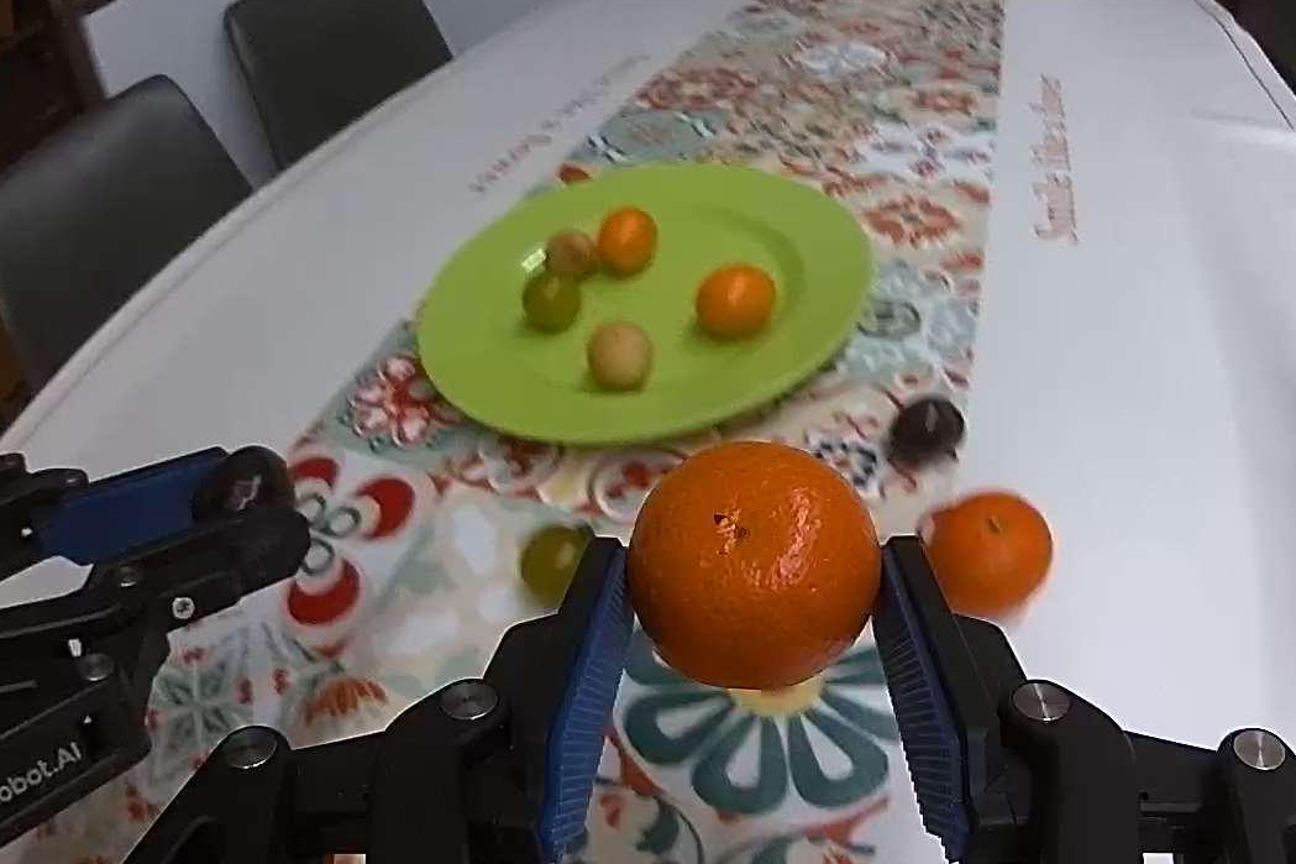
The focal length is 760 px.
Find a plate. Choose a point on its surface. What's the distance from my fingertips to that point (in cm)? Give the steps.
Where the fingertips would meet: at (759, 560), depth ≈ 12.9 cm
Plate: at (804, 242), depth ≈ 37.2 cm
Forward = object depth − fingertip depth = 37.2 − 12.9 = 24.3 cm
Right of the fingertips ≈ 2.4 cm
Down from the fingertips ≈ -8.9 cm
Total distance = √(forward² + right² + down²) = √(24.3² + 2.4² + (-8.9)²) = 26.0 cm
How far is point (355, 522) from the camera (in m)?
0.274
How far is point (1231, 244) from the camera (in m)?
0.374
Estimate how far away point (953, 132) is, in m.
0.495
